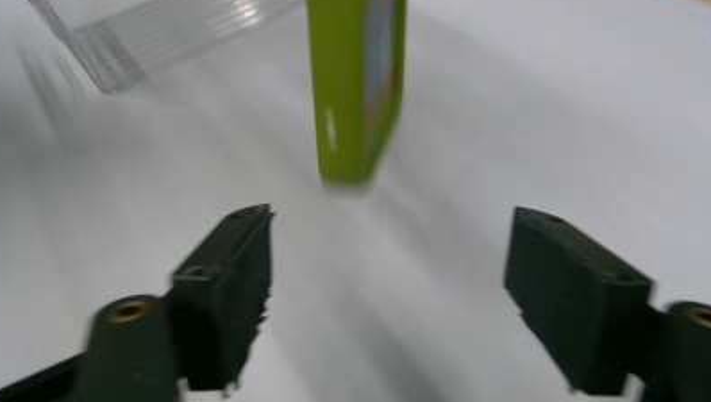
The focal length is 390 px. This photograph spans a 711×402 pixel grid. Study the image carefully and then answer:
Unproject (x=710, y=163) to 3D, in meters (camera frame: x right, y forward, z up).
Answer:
(0.178, 0.195, 0.019)

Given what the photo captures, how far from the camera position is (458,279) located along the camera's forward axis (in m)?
0.169

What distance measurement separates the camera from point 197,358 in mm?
69

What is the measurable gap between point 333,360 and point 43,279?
0.471 feet

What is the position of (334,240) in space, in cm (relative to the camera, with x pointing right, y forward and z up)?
(-1.0, 18.3, -1.9)

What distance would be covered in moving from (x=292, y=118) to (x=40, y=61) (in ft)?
0.671

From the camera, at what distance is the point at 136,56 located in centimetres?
27.4

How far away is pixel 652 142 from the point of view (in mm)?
205

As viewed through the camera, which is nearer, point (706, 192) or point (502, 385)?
point (502, 385)

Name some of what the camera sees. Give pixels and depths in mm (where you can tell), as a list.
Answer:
- green phone case [358, 75]
- rack [152, 33]: 289 mm

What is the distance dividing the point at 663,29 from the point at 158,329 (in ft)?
1.100

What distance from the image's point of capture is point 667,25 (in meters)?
0.260

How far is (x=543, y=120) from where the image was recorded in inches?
8.58

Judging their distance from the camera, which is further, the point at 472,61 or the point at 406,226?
the point at 472,61

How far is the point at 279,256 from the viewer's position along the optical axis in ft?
0.591

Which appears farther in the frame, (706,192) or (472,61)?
(472,61)

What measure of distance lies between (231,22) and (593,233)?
276 mm

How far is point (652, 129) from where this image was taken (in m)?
0.210
